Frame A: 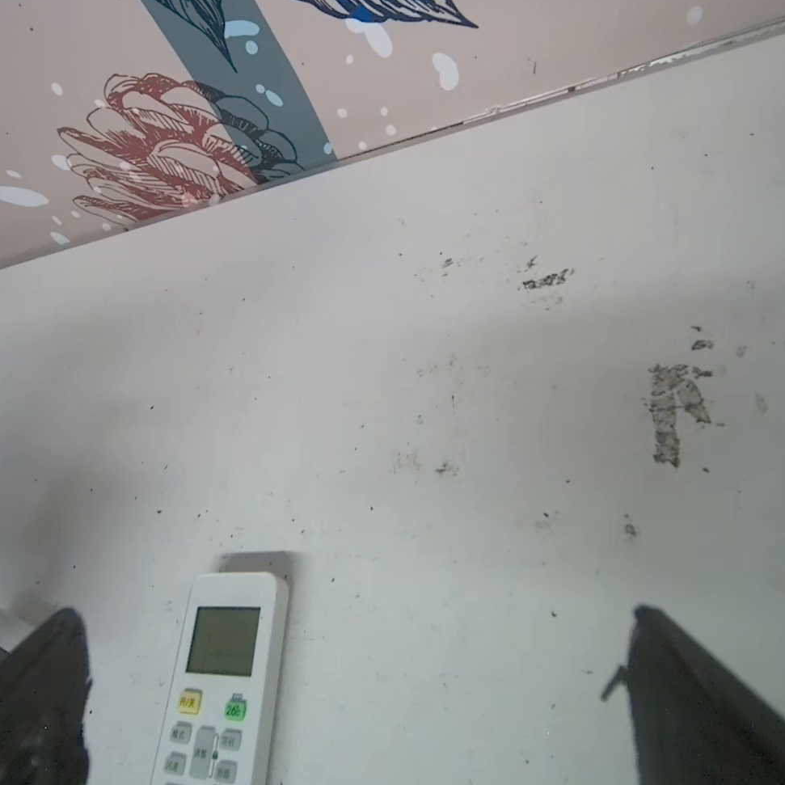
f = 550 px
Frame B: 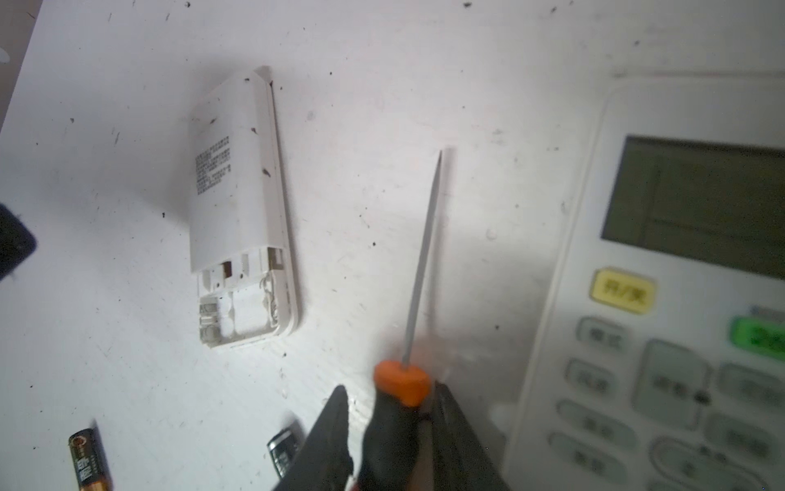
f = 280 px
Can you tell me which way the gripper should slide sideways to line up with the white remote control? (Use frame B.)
Left
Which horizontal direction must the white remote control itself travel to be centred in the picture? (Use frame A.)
Right
